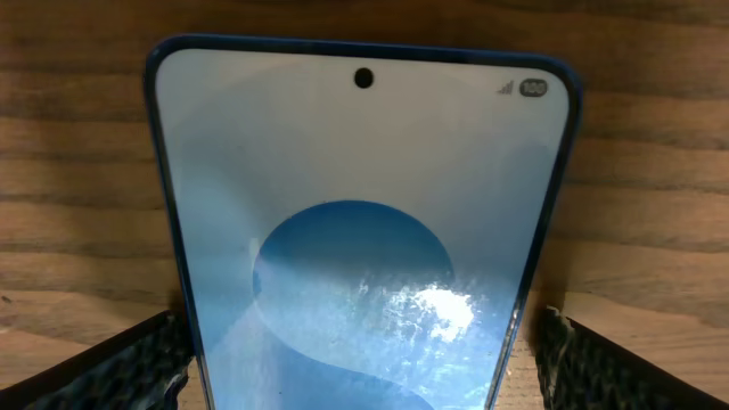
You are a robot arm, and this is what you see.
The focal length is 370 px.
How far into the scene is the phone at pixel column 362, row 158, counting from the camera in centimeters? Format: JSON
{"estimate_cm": 6.7}
